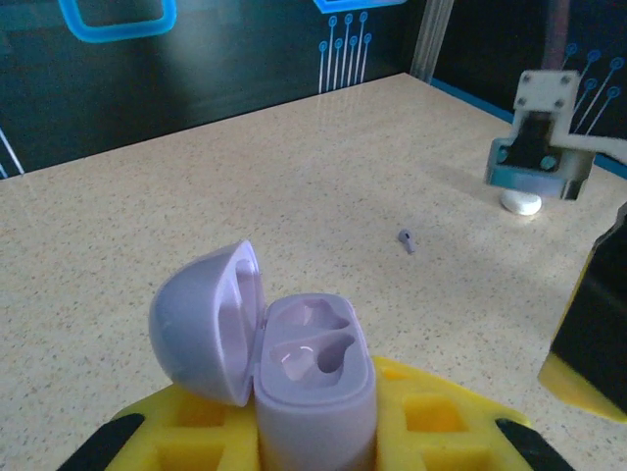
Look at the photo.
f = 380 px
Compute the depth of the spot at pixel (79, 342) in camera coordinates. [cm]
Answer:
33.2 cm
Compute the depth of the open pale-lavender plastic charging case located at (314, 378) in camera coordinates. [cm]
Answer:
6.7 cm
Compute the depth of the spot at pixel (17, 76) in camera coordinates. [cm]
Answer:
43.9 cm
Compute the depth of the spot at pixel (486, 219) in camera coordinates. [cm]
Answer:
49.5 cm
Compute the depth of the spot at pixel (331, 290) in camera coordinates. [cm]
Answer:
39.4 cm
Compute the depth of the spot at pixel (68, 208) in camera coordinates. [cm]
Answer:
45.5 cm
